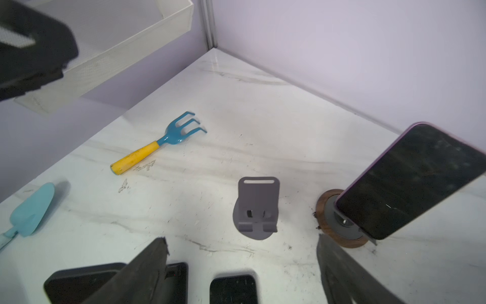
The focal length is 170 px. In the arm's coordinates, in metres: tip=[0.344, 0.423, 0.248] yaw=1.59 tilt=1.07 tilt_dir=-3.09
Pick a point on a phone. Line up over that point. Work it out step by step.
Phone: pixel (429, 164)
Spot straight below the gripper: (247, 264)
Gap right in the picture ≈ 0.204 m
Gap up in the picture ≈ 0.082 m
Picture right, in the arm's axes = (cos(yaw), sin(yaw)) = (cos(1.59), sin(1.59)) = (-0.019, 1.000)
Picture up, in the arm's axes = (-sin(yaw), cos(yaw)) = (-1.000, -0.019)
Move = gap right × picture right + gap up × picture up = 0.204 × (-0.019, 1.000) + 0.082 × (-1.000, -0.019) = (-0.086, 0.202) m
Target = tip + move = (0.344, 0.423) + (-0.086, 0.202) = (0.258, 0.625) m
Distance to move = √((-0.086)² + 0.202²) = 0.220 m
Lined up before moving (within 0.02 m)? 0.220 ≥ 0.02, so no
